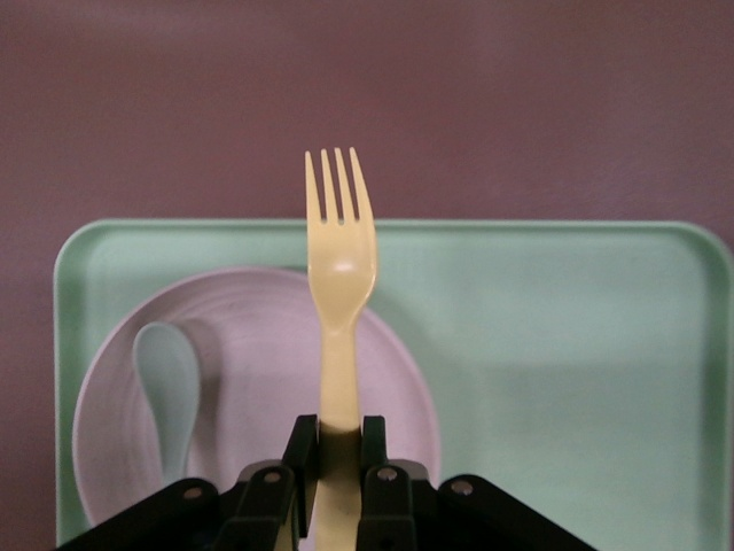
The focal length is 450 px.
Q: If depth is the z coordinate along the optical axis, pointing away from the lens, is the depth of the fork at 342,241 lower than that of the spoon at 164,356?
A: yes
Q: Someone directly behind the camera, looking where it looks, wants to face the spoon at 164,356. Should they turn left or right?
A: left
Q: If the photo were rotated 180 degrees, which side of the fork at 342,241 would the spoon at 164,356 be on, left or right?
A: right
Q: With y measured upward from the image's bottom edge, which of the spoon at 164,356 or the fork at 342,241 comes first when sorting by y descending?
A: the fork
